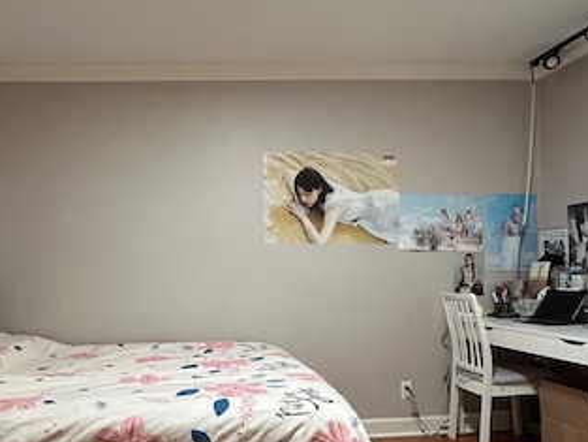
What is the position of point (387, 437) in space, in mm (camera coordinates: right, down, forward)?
(584, 1414, 3424)

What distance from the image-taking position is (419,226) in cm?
364

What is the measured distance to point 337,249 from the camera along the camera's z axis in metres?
3.50

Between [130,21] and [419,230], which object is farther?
[419,230]

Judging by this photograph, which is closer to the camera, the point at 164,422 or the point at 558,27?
the point at 164,422

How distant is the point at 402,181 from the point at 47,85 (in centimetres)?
240

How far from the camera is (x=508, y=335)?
3.14 metres

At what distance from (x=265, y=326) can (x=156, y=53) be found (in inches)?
72.2

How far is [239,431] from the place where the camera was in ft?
5.46

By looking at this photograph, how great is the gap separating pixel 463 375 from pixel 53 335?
8.45 ft

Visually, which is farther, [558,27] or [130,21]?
[558,27]

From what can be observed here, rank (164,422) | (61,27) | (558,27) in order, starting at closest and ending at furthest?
(164,422) → (61,27) → (558,27)

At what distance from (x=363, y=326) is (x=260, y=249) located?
0.85m

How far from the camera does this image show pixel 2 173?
312 centimetres

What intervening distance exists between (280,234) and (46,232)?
5.00 feet

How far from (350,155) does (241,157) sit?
72cm

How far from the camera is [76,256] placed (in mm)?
3165

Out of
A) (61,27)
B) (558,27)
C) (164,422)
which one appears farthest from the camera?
(558,27)

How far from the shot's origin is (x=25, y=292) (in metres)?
3.07

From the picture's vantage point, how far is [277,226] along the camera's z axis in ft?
11.3

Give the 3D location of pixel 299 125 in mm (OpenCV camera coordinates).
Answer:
(3, -614, 3538)

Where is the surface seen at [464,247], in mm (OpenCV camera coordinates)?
(1091, 194, 3703)

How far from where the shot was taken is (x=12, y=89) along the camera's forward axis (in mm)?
3174
